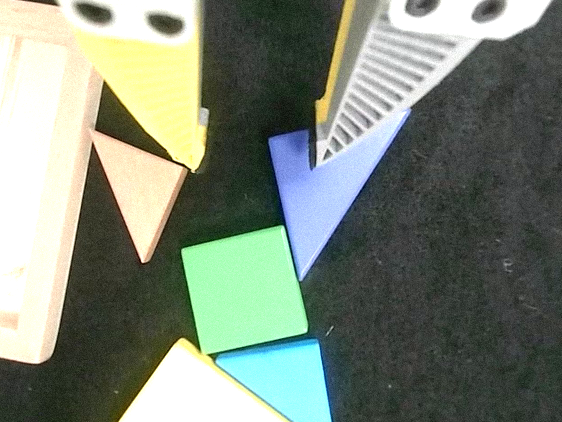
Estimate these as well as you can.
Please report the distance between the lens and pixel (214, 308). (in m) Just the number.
0.132

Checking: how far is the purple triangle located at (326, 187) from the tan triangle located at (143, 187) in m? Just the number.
0.060

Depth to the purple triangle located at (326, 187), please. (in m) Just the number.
0.130

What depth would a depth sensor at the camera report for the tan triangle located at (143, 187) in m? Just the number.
0.136

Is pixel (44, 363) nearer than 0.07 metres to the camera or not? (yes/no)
no

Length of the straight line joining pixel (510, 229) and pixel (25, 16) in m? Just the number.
0.181

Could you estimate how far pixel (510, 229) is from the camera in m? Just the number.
0.137

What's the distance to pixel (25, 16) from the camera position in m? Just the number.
0.141

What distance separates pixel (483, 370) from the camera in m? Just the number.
0.136

